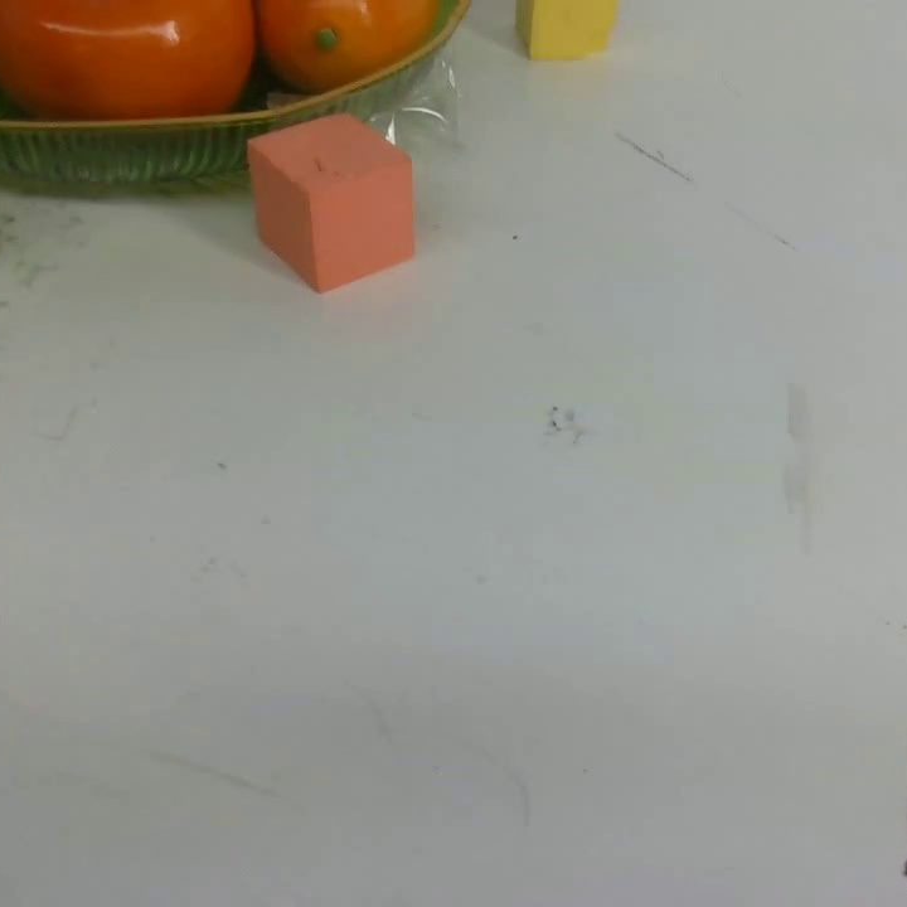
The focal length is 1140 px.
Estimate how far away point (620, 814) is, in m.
0.234
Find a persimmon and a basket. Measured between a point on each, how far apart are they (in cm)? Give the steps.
Persimmon: at (328, 39), depth ~ 37.5 cm
Basket: at (4, 146), depth ~ 34.0 cm
Gap in the image plane ~ 10.0 cm
Depth gap = 37.5 - 34.0 = 3.5 cm
Distance = sqrt(gap in the image plane**2 + depth gap**2) = sqrt(10.0**2 + 3.5**2) = 10.6 cm
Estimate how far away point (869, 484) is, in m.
0.308
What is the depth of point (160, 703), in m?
0.243
